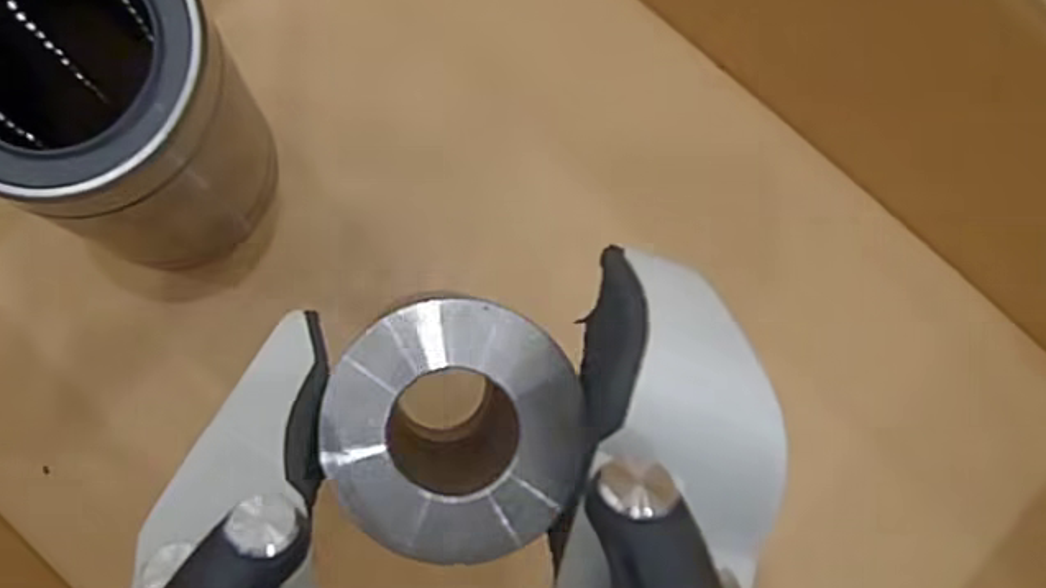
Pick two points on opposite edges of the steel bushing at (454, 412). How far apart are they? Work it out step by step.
Physical span: about 3.7 cm
Opposite edges: (454, 298), (454, 564)
Apparent span = 564 - 298 = 266 px
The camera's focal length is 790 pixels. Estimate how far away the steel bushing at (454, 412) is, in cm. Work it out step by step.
Depth = focal length * physical span / apparent span = 790 * 3.7 / 266 = 11.0 cm
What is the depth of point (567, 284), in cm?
18.7
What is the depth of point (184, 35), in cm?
12.7
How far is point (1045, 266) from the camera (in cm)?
16.1
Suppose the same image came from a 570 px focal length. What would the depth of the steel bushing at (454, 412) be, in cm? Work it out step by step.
Depth = focal length * physical span / apparent span = 570 * 3.7 / 266 = 7.9 cm
